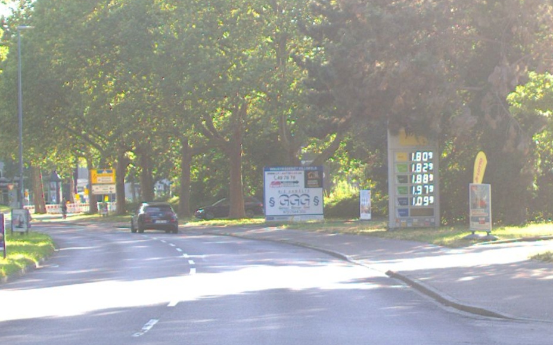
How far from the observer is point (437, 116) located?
71.4 m

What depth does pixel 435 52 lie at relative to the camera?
70404 mm

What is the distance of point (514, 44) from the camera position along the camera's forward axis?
65.4 meters

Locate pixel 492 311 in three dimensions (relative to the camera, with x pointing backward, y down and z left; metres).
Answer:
(-25.53, 1.74, -2.71)

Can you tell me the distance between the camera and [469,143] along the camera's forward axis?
71.7 metres

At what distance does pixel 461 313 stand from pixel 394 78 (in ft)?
128

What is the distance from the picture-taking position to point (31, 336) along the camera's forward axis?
23.4 m

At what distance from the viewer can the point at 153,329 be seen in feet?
78.6

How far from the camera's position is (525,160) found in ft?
213

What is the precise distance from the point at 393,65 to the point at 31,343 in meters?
44.2

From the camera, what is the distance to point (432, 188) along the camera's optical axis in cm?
7147

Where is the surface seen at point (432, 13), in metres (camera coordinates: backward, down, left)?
(-62.95, -4.89, -4.81)

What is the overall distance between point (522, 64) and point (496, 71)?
316 cm

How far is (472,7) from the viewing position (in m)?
62.5

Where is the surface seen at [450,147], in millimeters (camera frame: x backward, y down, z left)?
(-71444, -855, -6101)
